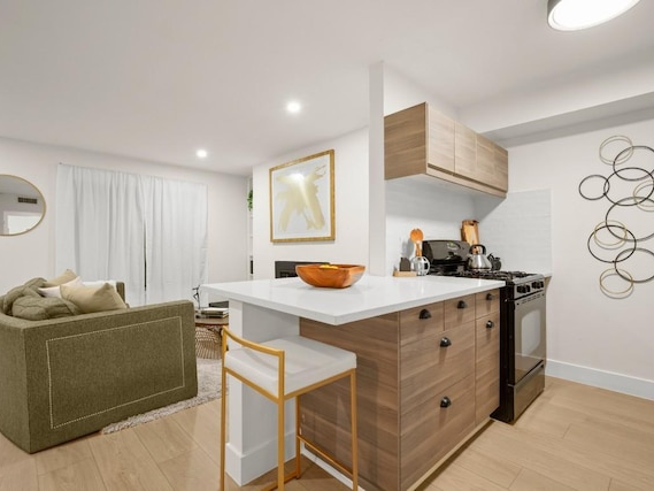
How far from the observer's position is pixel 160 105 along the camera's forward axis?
9.95 ft

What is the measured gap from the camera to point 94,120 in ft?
10.8

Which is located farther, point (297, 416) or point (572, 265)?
point (572, 265)

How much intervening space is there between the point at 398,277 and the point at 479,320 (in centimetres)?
57

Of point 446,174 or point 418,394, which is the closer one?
point 418,394

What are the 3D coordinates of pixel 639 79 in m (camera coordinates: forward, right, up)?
(2.32, 2.13, 1.13)

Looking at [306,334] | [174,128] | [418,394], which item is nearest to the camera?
[418,394]

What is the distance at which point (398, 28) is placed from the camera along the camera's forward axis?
6.66ft

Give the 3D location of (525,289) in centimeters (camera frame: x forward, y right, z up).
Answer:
(235, 139, -31)

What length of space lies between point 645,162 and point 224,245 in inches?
212

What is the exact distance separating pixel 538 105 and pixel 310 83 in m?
1.86

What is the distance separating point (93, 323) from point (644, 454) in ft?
10.7

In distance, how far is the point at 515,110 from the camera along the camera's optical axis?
9.35 ft

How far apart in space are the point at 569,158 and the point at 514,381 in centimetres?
199

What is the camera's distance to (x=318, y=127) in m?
3.69

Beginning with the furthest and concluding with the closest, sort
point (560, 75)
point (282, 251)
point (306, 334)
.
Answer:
point (282, 251), point (560, 75), point (306, 334)

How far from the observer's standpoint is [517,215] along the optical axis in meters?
3.19

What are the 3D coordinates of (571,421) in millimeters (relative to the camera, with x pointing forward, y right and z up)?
(2205, 1594, -1149)

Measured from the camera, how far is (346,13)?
1888mm

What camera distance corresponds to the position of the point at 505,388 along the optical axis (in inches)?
85.5

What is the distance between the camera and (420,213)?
2687mm

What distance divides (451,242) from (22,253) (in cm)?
480

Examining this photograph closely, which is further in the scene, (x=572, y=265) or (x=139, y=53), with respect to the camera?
(x=572, y=265)
